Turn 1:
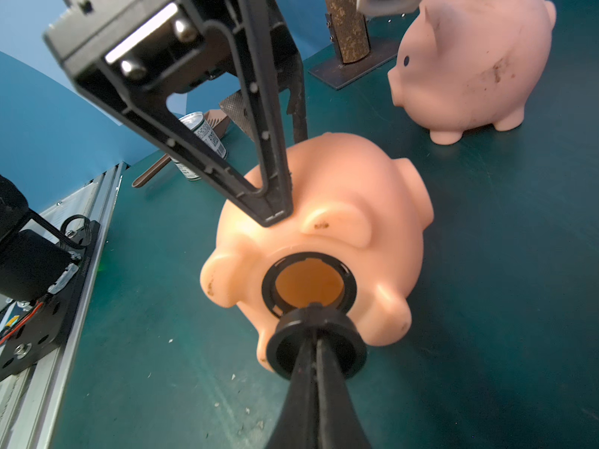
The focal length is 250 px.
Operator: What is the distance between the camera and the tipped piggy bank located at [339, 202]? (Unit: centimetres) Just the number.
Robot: 9.7
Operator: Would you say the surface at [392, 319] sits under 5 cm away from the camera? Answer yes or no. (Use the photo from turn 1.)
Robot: no
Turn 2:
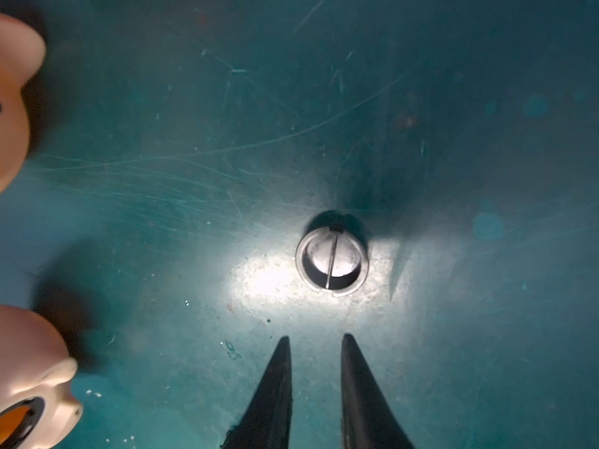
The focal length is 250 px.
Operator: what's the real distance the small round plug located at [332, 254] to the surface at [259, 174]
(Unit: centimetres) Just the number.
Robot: 5.1
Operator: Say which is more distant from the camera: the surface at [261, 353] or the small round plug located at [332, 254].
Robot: surface at [261, 353]
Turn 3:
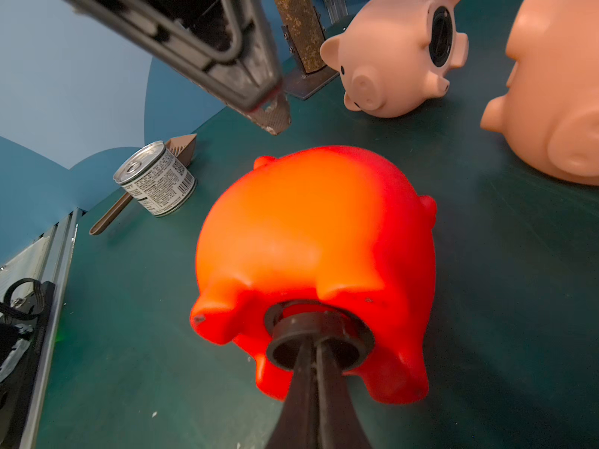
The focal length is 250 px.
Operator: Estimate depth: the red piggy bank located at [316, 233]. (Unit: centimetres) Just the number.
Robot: 8.3
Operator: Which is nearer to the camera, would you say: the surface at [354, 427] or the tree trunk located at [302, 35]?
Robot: surface at [354, 427]
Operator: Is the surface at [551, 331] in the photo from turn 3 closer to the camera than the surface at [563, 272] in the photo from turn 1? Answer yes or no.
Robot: yes
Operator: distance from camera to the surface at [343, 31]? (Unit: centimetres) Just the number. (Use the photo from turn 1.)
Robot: 40.9
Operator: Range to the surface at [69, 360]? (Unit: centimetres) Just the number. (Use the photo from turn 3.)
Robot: 25.3
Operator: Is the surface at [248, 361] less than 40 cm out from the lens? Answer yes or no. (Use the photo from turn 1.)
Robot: yes
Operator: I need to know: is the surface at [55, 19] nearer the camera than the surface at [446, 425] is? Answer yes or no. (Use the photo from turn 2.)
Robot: yes
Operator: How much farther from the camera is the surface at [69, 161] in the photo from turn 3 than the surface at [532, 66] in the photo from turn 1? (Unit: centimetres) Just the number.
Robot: 31.4
